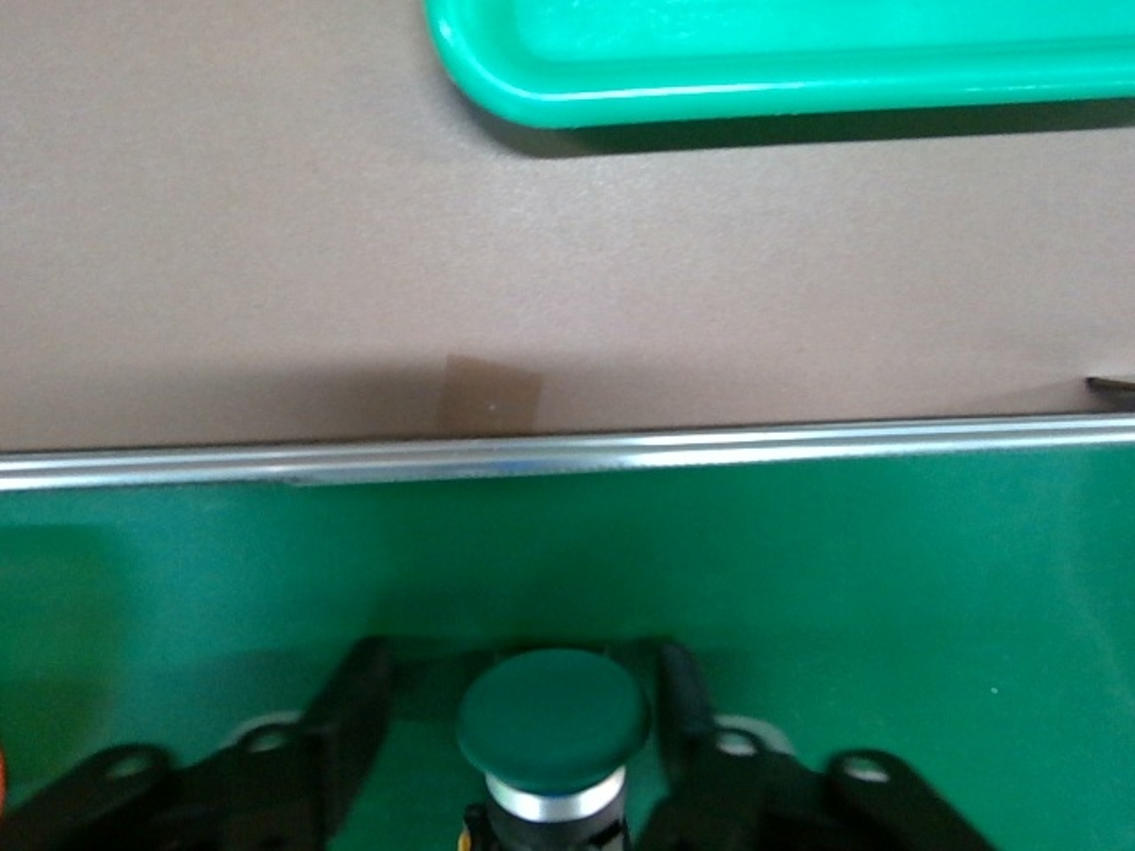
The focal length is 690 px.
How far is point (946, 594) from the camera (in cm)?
15.3
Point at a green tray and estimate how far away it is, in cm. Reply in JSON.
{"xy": [545, 62], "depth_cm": 18.3}
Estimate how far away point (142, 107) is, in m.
0.187
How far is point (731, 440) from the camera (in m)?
0.149
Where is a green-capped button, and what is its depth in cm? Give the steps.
Position in the image: (554, 718)
Edges: (458, 721), (648, 721)
Size in the image = 648 - 458 = 190 px
Actual size ~ 3.6 cm
Distance = focal length * actual size / size in the image = 690 * 3.6 / 190 = 13.1 cm
